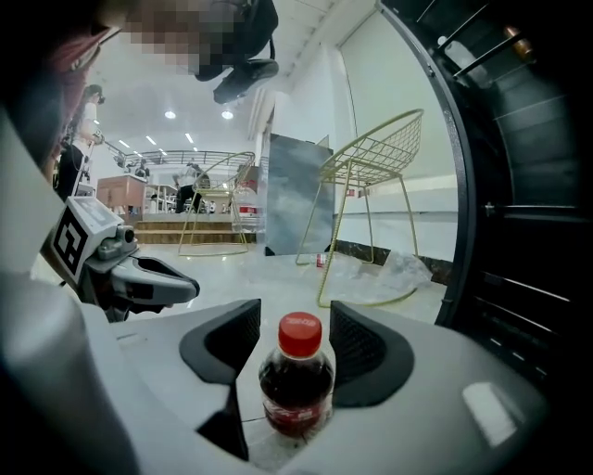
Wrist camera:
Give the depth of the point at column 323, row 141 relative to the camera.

about 45.1 inches

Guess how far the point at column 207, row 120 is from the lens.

about 189.0 inches

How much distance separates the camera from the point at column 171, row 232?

about 43.0 inches

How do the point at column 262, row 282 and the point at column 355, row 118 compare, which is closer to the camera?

the point at column 262, row 282

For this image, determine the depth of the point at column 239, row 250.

about 40.5 inches

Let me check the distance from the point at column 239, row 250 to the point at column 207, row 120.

about 293.6 inches

